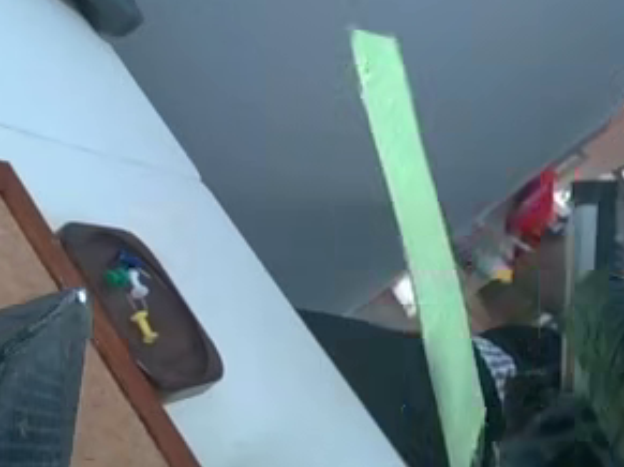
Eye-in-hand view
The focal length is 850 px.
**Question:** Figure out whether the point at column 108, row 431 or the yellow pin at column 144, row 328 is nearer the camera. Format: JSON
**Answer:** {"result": "point at column 108, row 431"}

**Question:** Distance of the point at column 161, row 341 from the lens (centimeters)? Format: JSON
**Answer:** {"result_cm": 37.6}

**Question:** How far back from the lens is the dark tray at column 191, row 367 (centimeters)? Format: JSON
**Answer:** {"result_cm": 38.9}

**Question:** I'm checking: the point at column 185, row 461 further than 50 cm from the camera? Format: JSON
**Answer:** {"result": false}

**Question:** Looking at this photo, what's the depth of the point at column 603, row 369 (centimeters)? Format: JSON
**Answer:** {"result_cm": 9.8}

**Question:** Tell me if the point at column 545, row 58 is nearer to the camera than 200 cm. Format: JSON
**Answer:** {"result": true}

